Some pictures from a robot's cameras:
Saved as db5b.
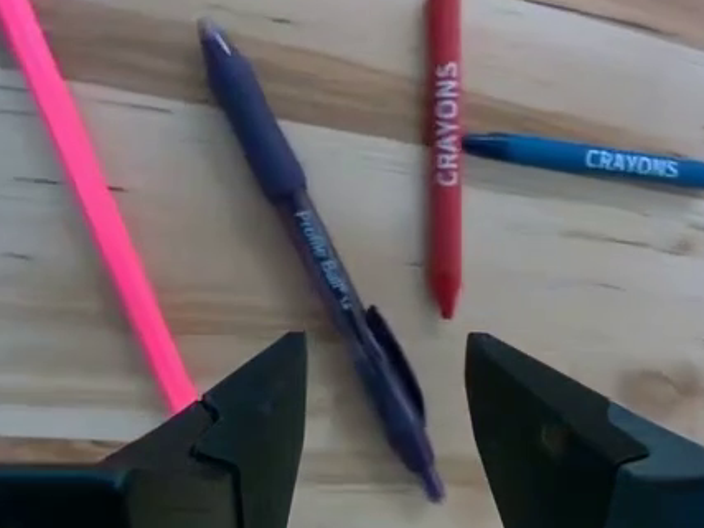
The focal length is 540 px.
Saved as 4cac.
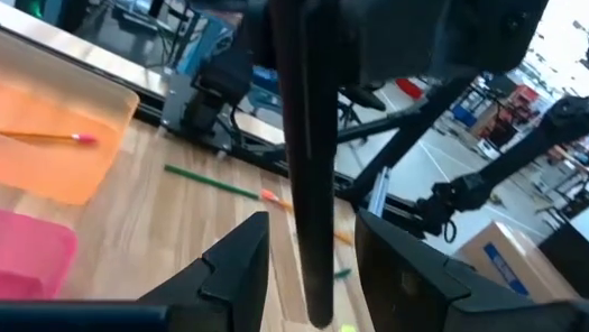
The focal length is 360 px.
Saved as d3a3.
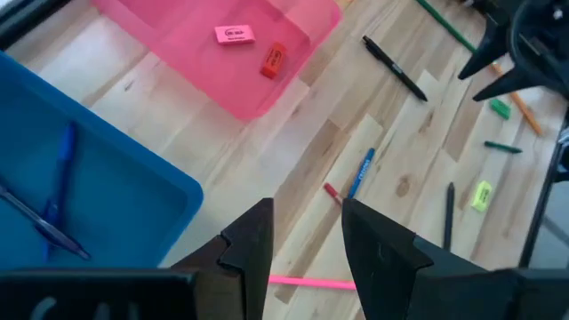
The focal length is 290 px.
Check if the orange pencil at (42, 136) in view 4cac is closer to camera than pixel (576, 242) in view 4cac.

Yes

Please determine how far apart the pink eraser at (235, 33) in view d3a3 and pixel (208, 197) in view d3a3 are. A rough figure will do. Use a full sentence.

From the pink eraser at (235, 33) in view d3a3 to pixel (208, 197) in view d3a3 it is 21 centimetres.

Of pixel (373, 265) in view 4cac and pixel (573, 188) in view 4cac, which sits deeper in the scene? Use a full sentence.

Comparing how far pixel (373, 265) in view 4cac and pixel (573, 188) in view 4cac are from the camera, the farther is pixel (573, 188) in view 4cac.

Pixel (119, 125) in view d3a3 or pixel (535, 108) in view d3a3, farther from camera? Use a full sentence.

Between pixel (119, 125) in view d3a3 and pixel (535, 108) in view d3a3, the object deeper in the scene is pixel (535, 108) in view d3a3.

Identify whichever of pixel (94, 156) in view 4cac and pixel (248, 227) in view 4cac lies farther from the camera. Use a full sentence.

Comparing pixel (248, 227) in view 4cac and pixel (94, 156) in view 4cac, the more distant object is pixel (94, 156) in view 4cac.

